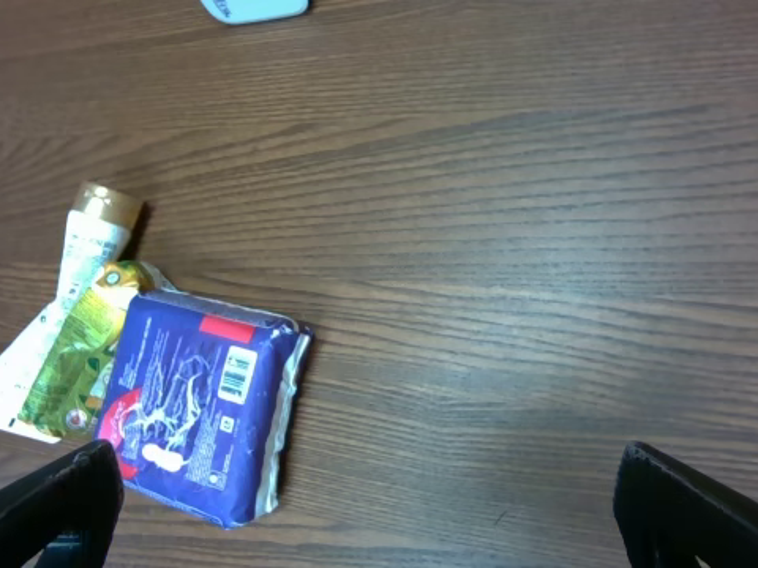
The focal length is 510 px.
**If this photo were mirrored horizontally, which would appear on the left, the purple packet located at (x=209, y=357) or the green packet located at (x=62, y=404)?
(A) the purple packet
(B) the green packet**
(A) the purple packet

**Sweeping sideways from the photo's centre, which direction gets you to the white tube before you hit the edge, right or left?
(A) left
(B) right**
(A) left

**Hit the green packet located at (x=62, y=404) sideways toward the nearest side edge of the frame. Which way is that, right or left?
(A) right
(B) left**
(B) left

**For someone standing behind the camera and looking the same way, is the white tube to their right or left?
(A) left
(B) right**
(A) left

